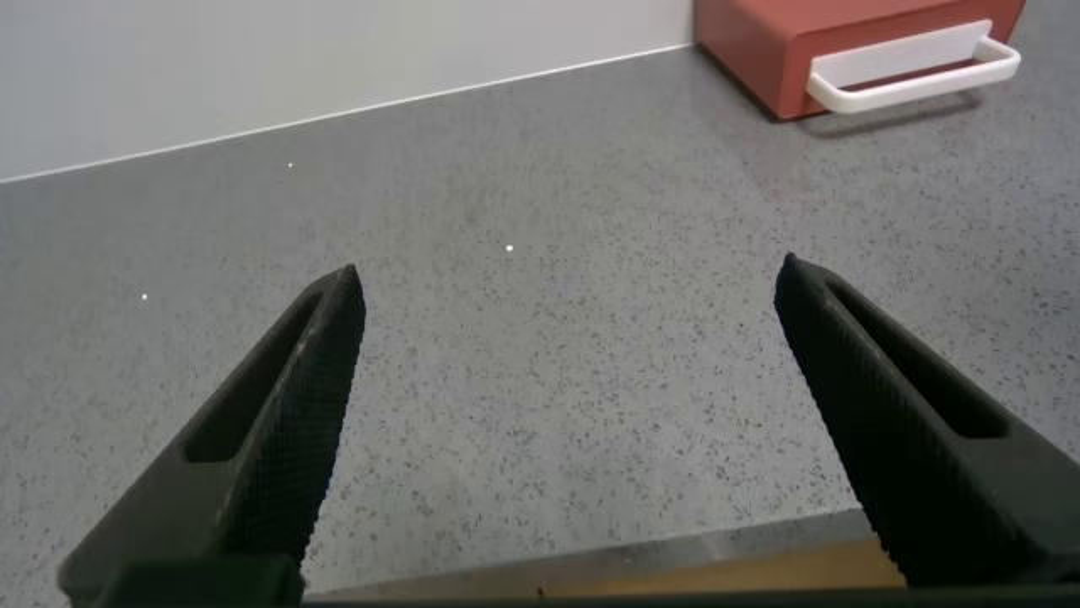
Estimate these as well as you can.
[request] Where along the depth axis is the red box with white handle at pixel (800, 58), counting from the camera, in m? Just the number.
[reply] 0.45
